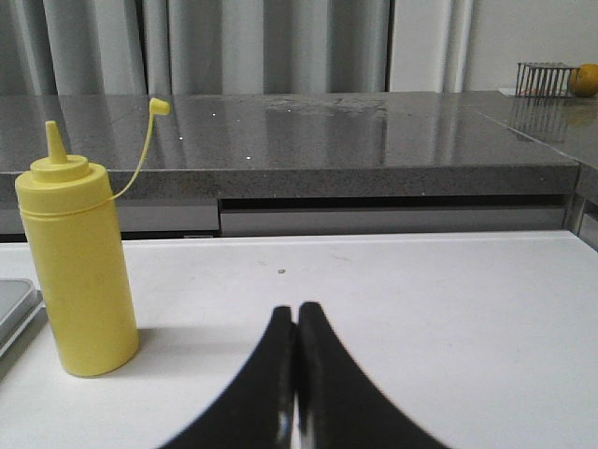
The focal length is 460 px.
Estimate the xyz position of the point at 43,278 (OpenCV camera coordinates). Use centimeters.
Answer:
(-18.3, 4.7, 33.7)

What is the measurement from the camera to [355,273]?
51.9 cm

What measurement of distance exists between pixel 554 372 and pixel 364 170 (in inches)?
11.56

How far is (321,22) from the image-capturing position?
3.630 feet

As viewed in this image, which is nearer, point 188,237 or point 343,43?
point 188,237

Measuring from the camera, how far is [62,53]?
3.610ft

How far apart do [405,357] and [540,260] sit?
255 millimetres

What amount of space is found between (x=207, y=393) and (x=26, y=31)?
3.500ft

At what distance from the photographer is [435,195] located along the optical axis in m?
0.593

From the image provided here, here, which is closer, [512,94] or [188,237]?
[188,237]

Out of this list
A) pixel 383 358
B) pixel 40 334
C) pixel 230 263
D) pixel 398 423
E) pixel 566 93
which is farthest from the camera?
pixel 566 93

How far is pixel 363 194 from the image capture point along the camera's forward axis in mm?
581

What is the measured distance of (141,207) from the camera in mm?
597

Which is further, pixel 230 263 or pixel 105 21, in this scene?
pixel 105 21

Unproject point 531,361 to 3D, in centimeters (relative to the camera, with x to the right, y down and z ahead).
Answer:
(19.5, 12.2, 38.5)

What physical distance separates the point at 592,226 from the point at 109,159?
619mm

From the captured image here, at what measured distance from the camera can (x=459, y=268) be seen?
1.727 ft

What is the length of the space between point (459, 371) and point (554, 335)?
0.109m

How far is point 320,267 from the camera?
53.5cm

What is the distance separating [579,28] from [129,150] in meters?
1.072

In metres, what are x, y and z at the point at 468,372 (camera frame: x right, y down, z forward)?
(0.139, 0.128, 0.374)

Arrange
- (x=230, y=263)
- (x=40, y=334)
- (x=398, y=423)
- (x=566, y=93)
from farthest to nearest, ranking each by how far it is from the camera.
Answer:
(x=566, y=93) > (x=230, y=263) > (x=40, y=334) > (x=398, y=423)

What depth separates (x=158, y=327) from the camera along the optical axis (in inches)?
16.97
